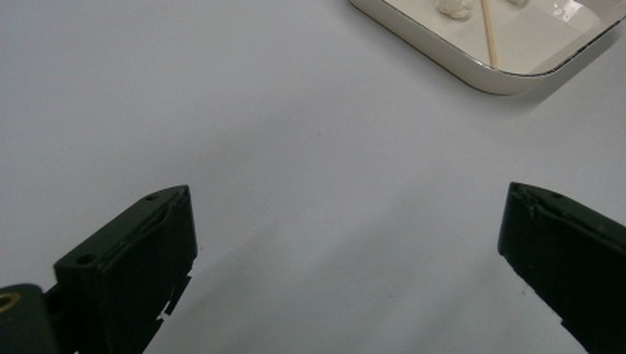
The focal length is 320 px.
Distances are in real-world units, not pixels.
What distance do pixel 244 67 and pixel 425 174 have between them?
114 millimetres

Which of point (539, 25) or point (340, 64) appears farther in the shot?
point (539, 25)

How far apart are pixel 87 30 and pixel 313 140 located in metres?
0.158

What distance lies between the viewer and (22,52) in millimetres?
178

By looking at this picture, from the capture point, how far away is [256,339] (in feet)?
0.350

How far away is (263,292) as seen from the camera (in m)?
0.115

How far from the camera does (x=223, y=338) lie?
0.106 metres

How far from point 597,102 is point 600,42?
63 millimetres

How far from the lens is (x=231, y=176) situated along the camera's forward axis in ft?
0.461

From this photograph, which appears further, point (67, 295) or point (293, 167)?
point (293, 167)

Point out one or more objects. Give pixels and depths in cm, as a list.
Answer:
- stick (487,34): 20.3 cm
- tray (443,56): 17.6 cm

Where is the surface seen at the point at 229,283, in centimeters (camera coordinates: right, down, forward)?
(-3.0, 3.9, 11.6)

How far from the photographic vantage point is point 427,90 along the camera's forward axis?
176 millimetres

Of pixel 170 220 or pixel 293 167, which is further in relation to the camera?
pixel 293 167

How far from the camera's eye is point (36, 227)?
0.124 m

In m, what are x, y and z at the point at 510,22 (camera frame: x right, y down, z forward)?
(0.131, -0.103, 0.211)

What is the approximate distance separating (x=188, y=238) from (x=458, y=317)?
3.77 inches

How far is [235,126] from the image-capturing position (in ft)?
0.512
